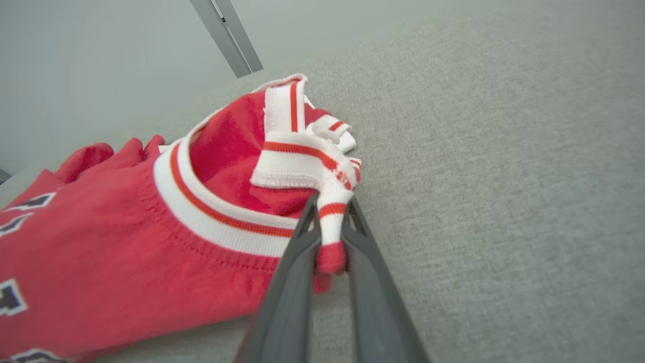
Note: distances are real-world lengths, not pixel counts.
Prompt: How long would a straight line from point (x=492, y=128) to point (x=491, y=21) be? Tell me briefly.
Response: Just about 15.7 cm.

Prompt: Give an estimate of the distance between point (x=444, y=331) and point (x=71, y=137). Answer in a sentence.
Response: They're about 107.9 cm apart.

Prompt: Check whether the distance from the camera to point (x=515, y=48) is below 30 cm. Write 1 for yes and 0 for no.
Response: 1

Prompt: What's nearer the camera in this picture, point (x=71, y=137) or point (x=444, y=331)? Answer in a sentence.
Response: Pretty sure it's point (x=444, y=331).

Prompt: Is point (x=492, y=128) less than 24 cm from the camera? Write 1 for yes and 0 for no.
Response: 1

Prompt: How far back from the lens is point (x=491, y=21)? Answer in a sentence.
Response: That's 22.9 cm.

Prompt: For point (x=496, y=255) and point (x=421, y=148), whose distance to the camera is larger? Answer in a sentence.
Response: The more distant is point (x=421, y=148).

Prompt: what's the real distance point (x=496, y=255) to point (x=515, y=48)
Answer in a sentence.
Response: It comes to 17.9 cm.

